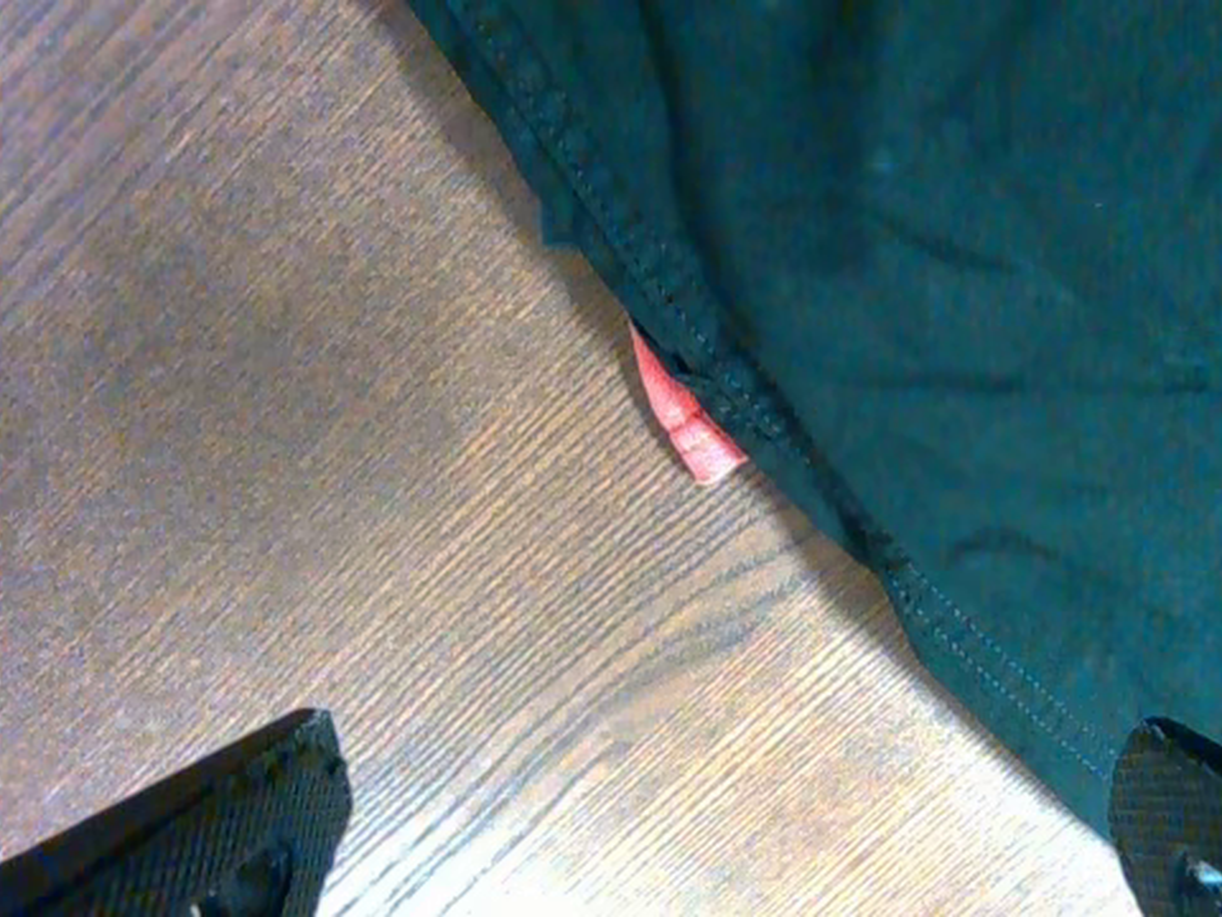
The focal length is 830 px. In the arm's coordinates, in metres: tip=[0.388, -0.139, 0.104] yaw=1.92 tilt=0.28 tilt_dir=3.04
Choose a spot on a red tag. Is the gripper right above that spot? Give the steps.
Red tag: pixel (688, 421)
Going straight down, the gripper lands at: (674, 515)
Error right in the picture ≈ 0.003 m
Error up in the picture ≈ 0.025 m
Picture right, in the arm's axes = (cos(yaw), sin(yaw)) = (cos(1.92), sin(1.92)) = (-0.342, 0.940)
Picture up, in the arm's axes = (-sin(yaw), cos(yaw)) = (-0.940, -0.342)
Move = error right * picture right + error up * picture up = 0.003 * (-0.342, 0.940) + 0.025 * (-0.940, -0.342) = (-0.025, -0.006) m
Target = tip + move = (0.388, -0.139) + (-0.025, -0.006) = (0.363, -0.145) m
Length of the move = sqrt((-0.025)^2 + (-0.006)^2) = 0.026 m
Lined up (within 0.02 m)? 0.026 >= 0.02, so no
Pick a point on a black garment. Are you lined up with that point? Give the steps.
Black garment: pixel (1144, 306)
Going straight down, the gripper lands at: (674, 515)
Error right in the picture ≈ 0.118 m
Error up in the picture ≈ 0.052 m
Picture right, in the arm's axes = (cos(yaw), sin(yaw)) = (cos(1.92), sin(1.92)) = (-0.342, 0.940)
Picture up, in the arm's axes = (-sin(yaw), cos(yaw)) = (-0.940, -0.342)
Move = error right * picture right + error up * picture up = 0.118 * (-0.342, 0.940) + 0.052 * (-0.940, -0.342) = (-0.089, 0.093) m
Target = tip + move = (0.388, -0.139) + (-0.089, 0.093) = (0.299, -0.046) m
Length of the move = sqrt((-0.089)^2 + 0.093^2) = 0.129 m
Lined up (within 0.02 m)? 0.129 >= 0.02, so no
